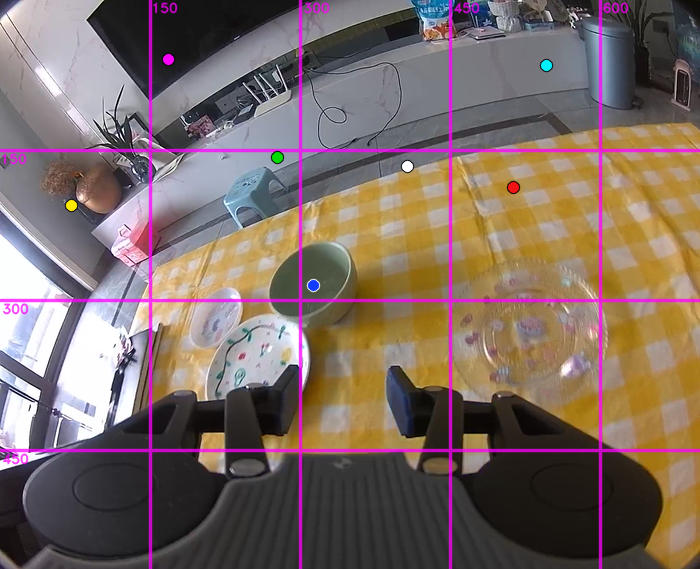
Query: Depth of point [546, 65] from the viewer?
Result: 96.8 centimeters
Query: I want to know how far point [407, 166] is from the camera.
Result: 113.3 centimeters
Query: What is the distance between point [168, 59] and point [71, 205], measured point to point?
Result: 138.9 centimeters
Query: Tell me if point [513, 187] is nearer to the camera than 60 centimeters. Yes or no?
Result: yes
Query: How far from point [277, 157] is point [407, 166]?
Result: 67.3 centimeters
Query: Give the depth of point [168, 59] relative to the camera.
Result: 111.2 centimeters
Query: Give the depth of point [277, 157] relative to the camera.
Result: 146.4 centimeters
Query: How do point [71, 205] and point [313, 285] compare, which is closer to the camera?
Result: point [313, 285]
